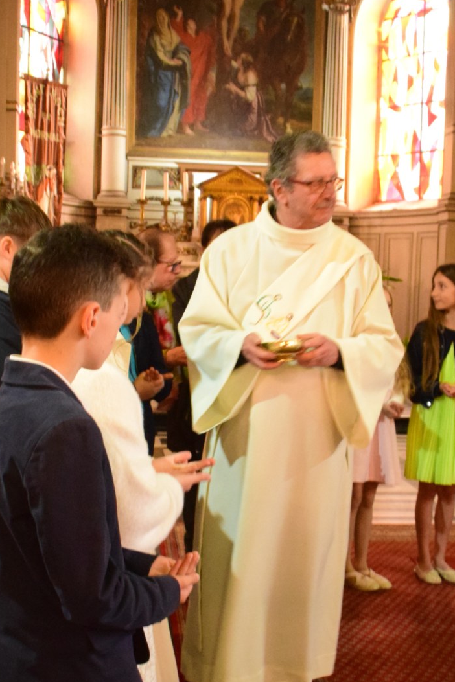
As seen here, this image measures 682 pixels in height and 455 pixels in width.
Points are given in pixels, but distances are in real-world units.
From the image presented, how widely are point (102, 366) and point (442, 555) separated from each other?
311cm

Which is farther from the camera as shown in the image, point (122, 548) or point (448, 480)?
point (448, 480)

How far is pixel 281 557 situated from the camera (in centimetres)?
315

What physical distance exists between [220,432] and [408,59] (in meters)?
13.7

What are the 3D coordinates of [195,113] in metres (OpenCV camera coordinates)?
(-0.49, -3.51, 15.84)

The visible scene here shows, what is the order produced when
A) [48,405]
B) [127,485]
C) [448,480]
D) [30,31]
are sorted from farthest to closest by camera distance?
1. [30,31]
2. [448,480]
3. [127,485]
4. [48,405]

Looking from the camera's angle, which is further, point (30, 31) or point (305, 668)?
point (30, 31)

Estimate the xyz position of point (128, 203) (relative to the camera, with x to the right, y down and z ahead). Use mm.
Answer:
(-1469, -2036, 15247)

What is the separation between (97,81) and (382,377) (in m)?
13.3

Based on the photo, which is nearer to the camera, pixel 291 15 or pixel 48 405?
pixel 48 405

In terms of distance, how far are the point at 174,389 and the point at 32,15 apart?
39.0 feet

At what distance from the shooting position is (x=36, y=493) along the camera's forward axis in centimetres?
151

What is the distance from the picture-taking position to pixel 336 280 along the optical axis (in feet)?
10.6

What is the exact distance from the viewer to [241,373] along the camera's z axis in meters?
3.20

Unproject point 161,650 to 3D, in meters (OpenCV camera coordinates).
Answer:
(-0.20, 0.93, 2.96)

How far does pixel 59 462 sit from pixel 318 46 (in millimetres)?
15325

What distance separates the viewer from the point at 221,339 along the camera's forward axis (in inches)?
126

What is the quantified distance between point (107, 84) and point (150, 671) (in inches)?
550

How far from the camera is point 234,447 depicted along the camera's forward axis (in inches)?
126

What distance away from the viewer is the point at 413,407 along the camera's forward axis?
476 cm

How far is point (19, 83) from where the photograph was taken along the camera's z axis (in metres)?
13.7

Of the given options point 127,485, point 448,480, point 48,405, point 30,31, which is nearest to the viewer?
point 48,405

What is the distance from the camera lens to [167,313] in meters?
4.96
